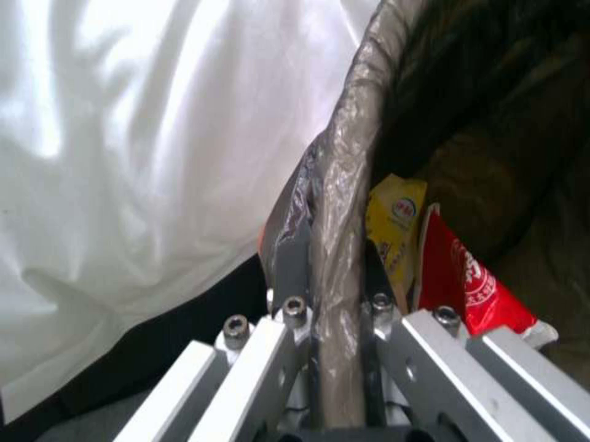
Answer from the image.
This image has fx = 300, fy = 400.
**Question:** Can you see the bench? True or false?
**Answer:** False.

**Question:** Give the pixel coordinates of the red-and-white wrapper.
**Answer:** 476,285

